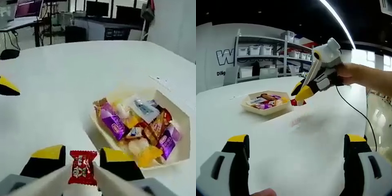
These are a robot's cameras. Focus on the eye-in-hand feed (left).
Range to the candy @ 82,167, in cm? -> approximately 12 cm
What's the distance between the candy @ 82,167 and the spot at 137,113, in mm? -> approximately 172 mm
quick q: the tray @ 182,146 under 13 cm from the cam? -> nope
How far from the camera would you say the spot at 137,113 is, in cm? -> approximately 26 cm
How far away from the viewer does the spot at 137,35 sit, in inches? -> approximately 91 in
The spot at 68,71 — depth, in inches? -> approximately 16 in
